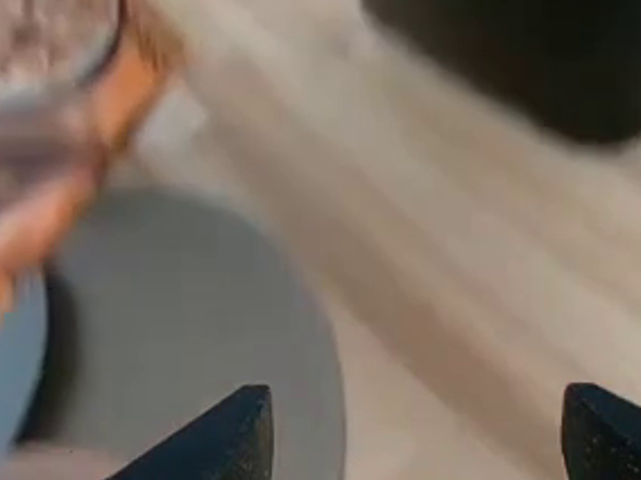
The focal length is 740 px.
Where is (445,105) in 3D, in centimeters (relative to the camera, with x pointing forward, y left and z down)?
(41.6, -7.1, -7.5)

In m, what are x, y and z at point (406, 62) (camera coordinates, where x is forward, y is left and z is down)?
(0.449, -0.053, -0.107)

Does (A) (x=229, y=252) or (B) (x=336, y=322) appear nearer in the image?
(B) (x=336, y=322)

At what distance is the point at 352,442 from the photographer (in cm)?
31.2

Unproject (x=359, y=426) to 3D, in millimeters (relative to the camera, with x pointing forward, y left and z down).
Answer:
(316, -17, 82)

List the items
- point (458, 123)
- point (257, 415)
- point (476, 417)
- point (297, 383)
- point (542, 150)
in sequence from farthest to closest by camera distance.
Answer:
1. point (458, 123)
2. point (542, 150)
3. point (297, 383)
4. point (476, 417)
5. point (257, 415)

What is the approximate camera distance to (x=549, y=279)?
1.077 ft

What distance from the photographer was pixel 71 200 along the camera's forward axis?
279mm

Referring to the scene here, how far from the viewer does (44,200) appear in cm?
26.9

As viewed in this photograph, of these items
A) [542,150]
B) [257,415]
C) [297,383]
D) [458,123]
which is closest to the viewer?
[257,415]

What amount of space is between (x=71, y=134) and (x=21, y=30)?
0.04 meters

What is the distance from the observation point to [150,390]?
363 millimetres

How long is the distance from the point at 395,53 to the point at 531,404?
24.7 cm

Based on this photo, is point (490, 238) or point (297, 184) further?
point (297, 184)

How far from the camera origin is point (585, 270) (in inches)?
12.77

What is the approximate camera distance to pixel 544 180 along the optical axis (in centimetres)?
36.3

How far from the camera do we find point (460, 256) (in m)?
0.35

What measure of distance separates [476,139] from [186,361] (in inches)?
7.50

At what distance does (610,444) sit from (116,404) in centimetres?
31.5

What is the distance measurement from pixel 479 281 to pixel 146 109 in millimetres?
168

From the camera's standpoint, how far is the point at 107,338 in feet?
1.29

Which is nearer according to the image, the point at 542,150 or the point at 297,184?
the point at 542,150
